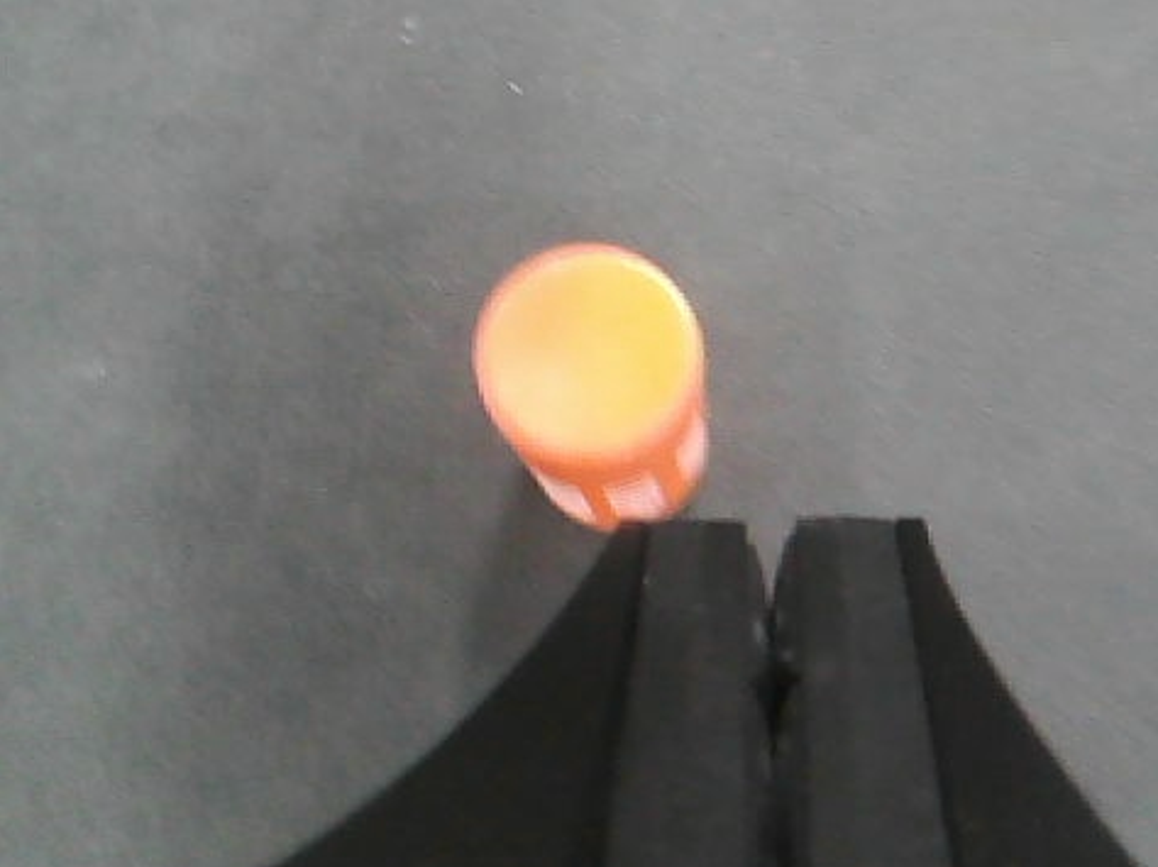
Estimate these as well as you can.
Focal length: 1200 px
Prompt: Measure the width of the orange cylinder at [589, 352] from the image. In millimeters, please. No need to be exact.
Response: Approx. 46 mm.

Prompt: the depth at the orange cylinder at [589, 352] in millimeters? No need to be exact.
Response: Approx. 246 mm.

